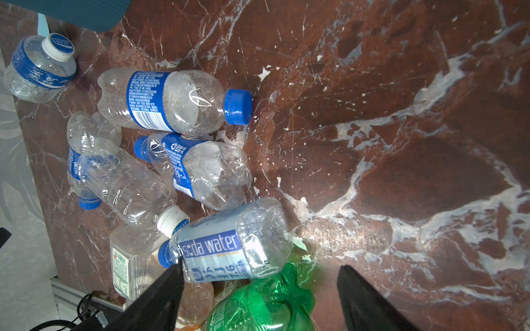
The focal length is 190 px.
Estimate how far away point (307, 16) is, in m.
0.16
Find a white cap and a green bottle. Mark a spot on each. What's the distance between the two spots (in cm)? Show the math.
White cap: pixel (58, 46), depth ≈ 27.5 cm
Green bottle: pixel (269, 305), depth ≈ 15.4 cm
Difference in the image plane ≈ 40.9 cm
Depth difference = 27.5 − 15.4 = 12.1 cm
Straight-line distance = √(difference in the image plane² + depth difference²) = √(40.9² + 12.1²) = 42.7 cm
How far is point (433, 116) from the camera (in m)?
0.13
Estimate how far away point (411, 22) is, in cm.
12.9
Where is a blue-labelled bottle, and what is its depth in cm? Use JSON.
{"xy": [236, 244], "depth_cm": 15.0}
